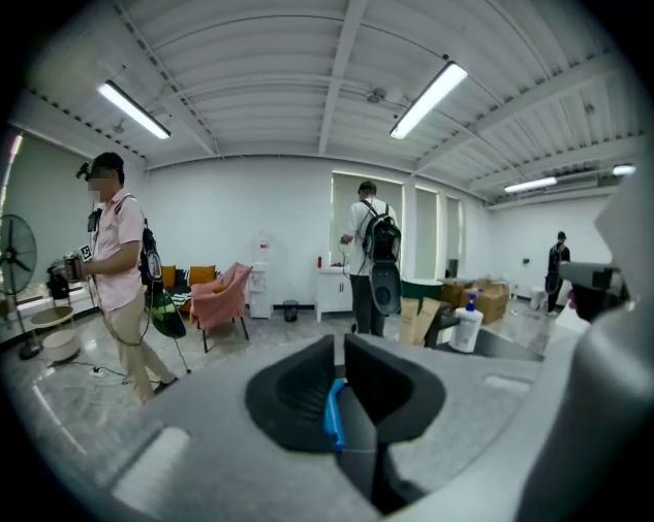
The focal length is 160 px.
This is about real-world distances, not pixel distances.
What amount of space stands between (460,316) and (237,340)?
6.392 feet

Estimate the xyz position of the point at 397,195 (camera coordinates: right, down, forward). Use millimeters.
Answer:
(1392, -1313, 2799)

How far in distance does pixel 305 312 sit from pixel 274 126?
285.1cm

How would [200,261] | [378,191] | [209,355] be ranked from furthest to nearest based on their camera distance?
[378,191] > [200,261] > [209,355]

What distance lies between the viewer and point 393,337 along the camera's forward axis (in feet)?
5.56

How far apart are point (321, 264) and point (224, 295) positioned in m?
1.52

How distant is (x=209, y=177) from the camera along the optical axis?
216.0 centimetres

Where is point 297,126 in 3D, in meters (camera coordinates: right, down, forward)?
(-0.436, -1.885, 1.760)

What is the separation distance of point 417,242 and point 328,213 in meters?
1.95

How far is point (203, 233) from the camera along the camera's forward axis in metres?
2.23

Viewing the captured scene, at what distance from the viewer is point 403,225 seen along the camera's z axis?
9.335 feet

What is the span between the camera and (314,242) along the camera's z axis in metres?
2.52

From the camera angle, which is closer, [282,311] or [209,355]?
[209,355]

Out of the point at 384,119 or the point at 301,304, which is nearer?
the point at 384,119

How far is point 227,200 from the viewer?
7.405 feet

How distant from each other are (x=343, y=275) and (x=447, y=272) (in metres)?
2.57

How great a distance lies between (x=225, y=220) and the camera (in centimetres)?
227.6

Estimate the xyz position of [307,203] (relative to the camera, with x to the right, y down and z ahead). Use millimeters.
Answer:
(-326, -945, 2469)

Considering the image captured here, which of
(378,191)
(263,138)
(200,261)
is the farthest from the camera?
(378,191)

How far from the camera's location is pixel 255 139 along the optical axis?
199.8 cm

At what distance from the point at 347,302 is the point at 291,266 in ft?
3.42

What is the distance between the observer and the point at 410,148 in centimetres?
202.6

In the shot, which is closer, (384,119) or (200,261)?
(384,119)
